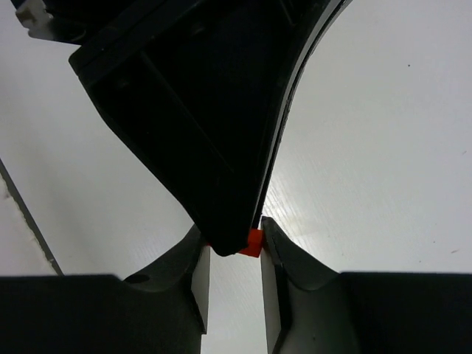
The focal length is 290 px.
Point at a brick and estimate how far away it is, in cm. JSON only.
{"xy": [255, 241], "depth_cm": 12.3}
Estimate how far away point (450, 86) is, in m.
0.383
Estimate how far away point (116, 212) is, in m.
0.382
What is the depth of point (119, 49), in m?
0.081
